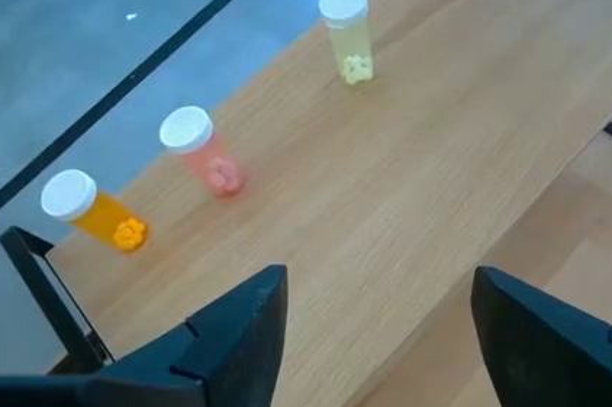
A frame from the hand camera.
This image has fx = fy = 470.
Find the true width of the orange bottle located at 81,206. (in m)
0.024 meters
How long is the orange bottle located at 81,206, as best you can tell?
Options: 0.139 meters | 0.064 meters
0.064 meters
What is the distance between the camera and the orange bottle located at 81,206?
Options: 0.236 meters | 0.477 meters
0.236 meters
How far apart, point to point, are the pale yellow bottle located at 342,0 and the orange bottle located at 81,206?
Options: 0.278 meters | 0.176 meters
0.176 meters
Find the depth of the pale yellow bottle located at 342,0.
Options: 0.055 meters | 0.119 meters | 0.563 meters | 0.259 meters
0.259 meters
